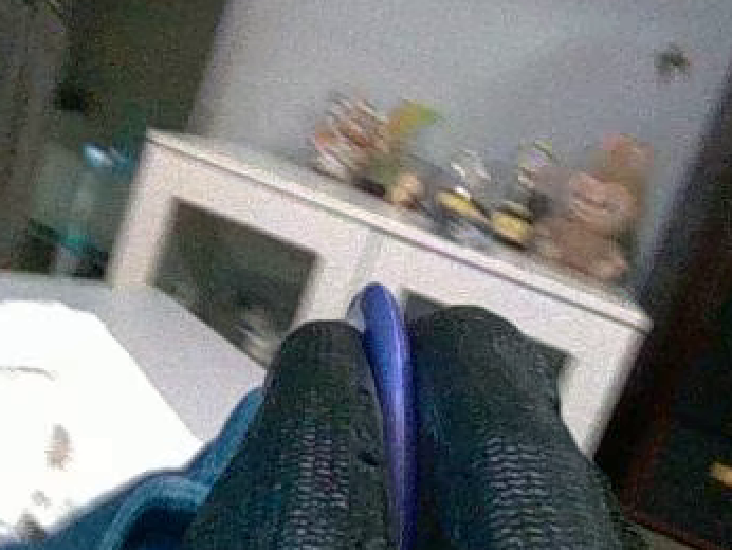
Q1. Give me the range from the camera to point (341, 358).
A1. The distance between the camera and point (341, 358) comes out to 0.081 m.

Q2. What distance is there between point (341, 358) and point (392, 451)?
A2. The straight-line distance between point (341, 358) and point (392, 451) is 0.012 m.

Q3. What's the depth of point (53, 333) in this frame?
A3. Point (53, 333) is at a depth of 0.796 m.

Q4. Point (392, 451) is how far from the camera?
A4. Point (392, 451) lies at roughly 0.074 m from the camera.

